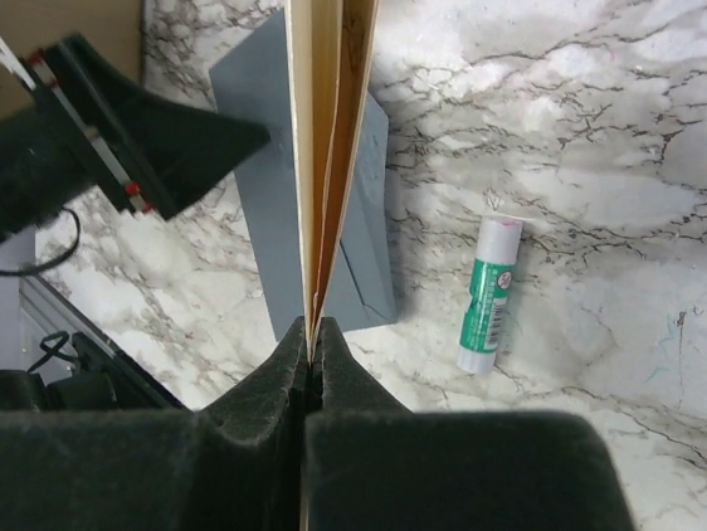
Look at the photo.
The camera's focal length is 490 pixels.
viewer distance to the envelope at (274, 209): 0.358 m
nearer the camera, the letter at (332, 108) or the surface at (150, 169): the letter at (332, 108)
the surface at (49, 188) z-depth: 0.267 m
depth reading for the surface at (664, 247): 0.214 m
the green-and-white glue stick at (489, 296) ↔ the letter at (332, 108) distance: 0.160 m
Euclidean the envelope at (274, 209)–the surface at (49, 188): 0.144 m
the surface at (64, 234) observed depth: 0.598 m
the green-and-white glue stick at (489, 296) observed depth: 0.247 m
